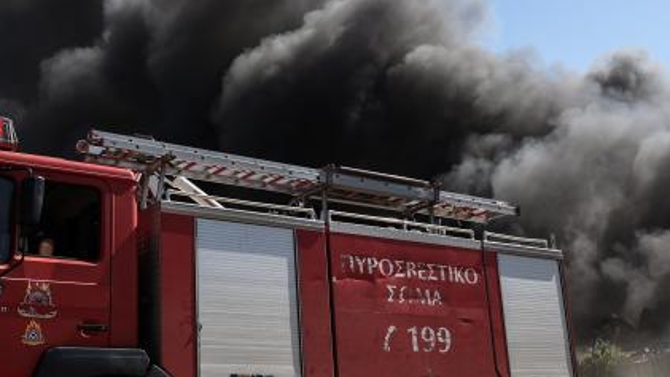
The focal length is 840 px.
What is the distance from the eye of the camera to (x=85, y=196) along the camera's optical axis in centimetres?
650

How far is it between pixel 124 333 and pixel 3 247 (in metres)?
1.11

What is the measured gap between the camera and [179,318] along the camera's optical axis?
6.54 meters

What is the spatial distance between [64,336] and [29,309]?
325mm

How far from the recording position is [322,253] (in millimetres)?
7585

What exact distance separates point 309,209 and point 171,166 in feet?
4.30

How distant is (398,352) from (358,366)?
1.64 ft

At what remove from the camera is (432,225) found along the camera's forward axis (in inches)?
343

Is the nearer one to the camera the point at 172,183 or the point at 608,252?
the point at 172,183

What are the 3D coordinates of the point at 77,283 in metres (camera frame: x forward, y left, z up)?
(6.19, 1.93, -0.71)

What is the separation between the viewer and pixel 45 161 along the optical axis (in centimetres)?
641

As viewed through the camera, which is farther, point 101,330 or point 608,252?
point 608,252

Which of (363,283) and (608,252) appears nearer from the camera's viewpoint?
(363,283)

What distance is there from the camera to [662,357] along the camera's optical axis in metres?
30.0

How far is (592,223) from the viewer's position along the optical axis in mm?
38980

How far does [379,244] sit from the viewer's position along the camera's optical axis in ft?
26.3

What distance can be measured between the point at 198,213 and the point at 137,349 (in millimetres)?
1226

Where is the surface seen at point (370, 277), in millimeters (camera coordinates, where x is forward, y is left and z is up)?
(7840, -320, -829)

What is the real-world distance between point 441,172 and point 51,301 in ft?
110

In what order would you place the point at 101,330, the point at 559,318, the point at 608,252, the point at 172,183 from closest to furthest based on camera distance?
the point at 101,330 → the point at 172,183 → the point at 559,318 → the point at 608,252

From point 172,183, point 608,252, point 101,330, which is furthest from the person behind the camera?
point 608,252

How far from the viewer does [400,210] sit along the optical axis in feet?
29.1

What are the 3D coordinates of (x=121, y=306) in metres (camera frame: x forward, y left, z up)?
(6.38, 1.64, -0.90)
